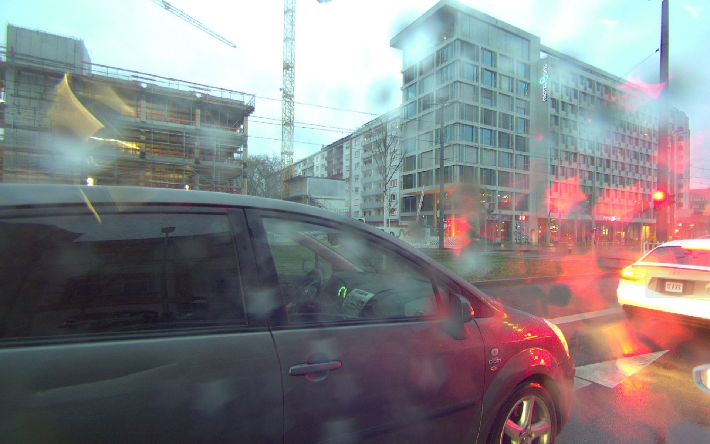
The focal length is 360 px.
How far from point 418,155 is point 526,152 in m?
19.0

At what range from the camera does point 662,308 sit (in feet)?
16.8

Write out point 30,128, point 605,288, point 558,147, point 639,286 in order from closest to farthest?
point 639,286, point 605,288, point 30,128, point 558,147

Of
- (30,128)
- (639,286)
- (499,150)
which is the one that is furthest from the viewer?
(499,150)

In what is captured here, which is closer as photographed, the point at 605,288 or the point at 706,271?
the point at 706,271

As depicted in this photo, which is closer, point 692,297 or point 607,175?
point 692,297

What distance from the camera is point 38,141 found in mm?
34780

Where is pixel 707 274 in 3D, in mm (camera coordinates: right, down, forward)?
(4667, 638, 4852)

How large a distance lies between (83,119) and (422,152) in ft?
151

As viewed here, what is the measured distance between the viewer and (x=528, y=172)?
6366 centimetres

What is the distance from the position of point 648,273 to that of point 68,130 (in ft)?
146

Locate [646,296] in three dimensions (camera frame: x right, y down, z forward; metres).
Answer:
(4.23, 1.01, 5.33)

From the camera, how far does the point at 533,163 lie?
64.4m

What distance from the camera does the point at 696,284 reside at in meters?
4.91

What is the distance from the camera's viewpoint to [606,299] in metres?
5.71

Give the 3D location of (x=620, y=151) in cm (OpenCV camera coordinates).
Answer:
(5506, -1483, 7628)

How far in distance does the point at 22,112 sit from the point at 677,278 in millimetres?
45416

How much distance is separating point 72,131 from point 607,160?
86.5 m

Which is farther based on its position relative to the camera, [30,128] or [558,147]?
[558,147]

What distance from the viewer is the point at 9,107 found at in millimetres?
33740

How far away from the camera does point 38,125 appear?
33401 millimetres

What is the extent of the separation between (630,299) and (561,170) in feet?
228

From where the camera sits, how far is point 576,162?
2675 inches
